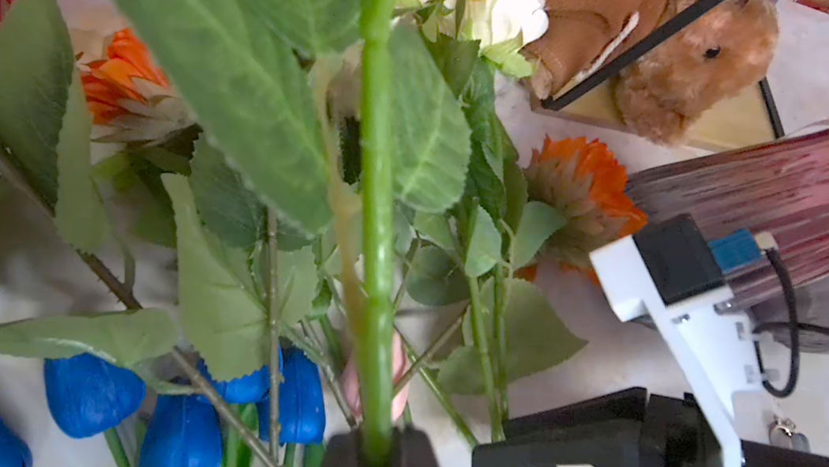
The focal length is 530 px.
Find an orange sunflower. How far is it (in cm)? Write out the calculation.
Position in the image: (137, 107)
Edge pixels: (99, 59), (156, 140)
Size in the image = sqrt((156 - 99)^2 + (140 - 59)^2) = 99 px
Actual size: about 4.1 cm
Distance = focal length * actual size / size in the image = 530 * 4.1 / 99 = 21.9 cm
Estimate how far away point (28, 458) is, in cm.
21.0
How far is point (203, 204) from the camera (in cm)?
21.9
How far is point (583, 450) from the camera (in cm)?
22.0
